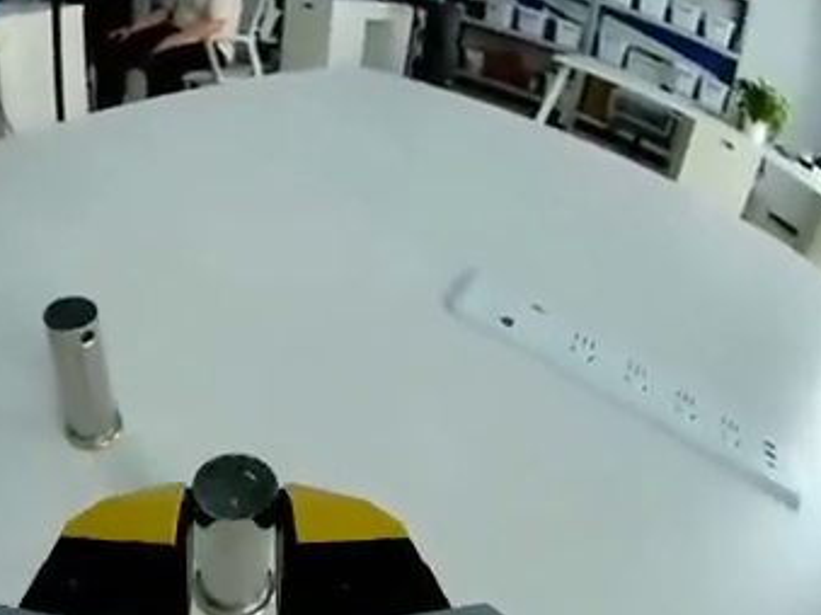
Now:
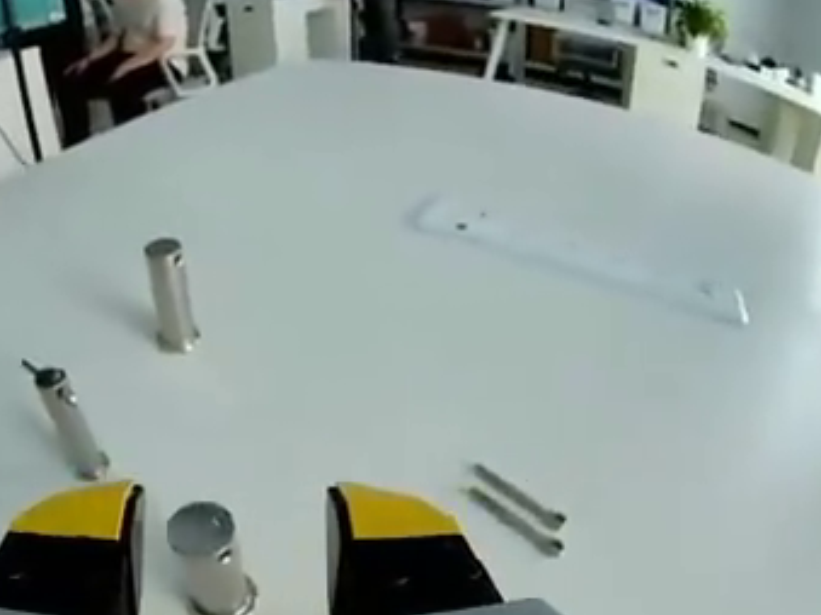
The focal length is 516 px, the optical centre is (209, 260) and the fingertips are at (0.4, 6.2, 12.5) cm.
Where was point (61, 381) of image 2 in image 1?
out of view
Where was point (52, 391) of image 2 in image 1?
out of view
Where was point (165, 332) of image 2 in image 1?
[75, 424]
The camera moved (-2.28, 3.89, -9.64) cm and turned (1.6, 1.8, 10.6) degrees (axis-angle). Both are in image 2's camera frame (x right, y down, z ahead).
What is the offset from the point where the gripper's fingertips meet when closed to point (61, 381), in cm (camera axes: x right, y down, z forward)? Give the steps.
Same point in image 1: out of view, so can't triangulate
Depth ≈ 19.1 cm
Right of the camera ≈ -5.8 cm
Down from the camera ≈ 4.7 cm
Offset = (right, down, depth) − fingertips = (-5.8, 4.7, 19.1) − (0.4, 6.2, 12.5) = (-6.2, -1.5, 6.6) cm
Would closing now pinch that exact spot? no
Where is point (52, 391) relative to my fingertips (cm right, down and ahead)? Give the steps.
Same point in image 1: out of view, so can't triangulate
Depth ≈ 18.9 cm
Right of the camera ≈ -6.1 cm
Down from the camera ≈ 5.1 cm
Offset = (right, down, depth) − fingertips = (-6.1, 5.1, 18.9) − (0.4, 6.2, 12.5) = (-6.5, -1.1, 6.4) cm
Would closing now pinch that exact spot? no
